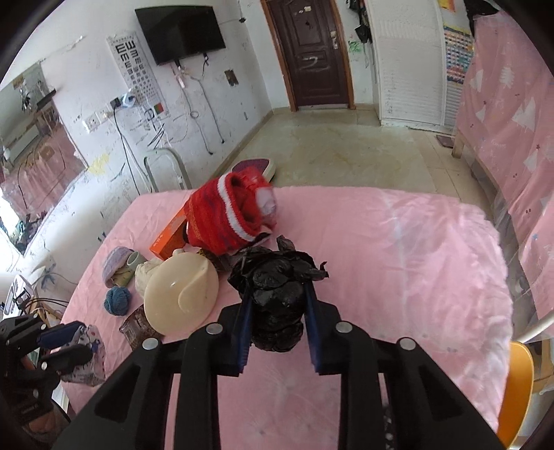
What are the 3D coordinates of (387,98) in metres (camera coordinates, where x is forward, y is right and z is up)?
(1.677, 1.164, 1.462)

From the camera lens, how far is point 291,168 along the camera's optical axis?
1679 mm

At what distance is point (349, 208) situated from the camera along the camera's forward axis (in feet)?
0.687

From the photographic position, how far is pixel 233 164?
1925 mm

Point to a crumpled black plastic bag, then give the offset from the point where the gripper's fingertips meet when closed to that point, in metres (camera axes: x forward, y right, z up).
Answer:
(277, 294), offset (-0.028, -0.002, 0.008)

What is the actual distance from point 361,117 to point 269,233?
8.631 ft

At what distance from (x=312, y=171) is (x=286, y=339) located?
1.601 metres

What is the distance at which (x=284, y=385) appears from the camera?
120 mm

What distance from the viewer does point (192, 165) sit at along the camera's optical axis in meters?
1.488

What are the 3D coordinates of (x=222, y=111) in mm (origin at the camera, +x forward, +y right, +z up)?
(1715, -530, 1173)

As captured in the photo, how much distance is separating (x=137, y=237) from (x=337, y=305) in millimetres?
294

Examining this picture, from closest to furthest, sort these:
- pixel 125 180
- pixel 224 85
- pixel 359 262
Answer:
1. pixel 359 262
2. pixel 125 180
3. pixel 224 85

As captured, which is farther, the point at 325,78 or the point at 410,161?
the point at 325,78

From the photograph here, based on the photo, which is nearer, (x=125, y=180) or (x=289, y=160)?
(x=125, y=180)

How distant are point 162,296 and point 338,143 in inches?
79.34

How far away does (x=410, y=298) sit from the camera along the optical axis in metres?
0.138

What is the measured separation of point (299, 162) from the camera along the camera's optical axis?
1.709m

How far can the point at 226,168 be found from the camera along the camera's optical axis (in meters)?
1.892
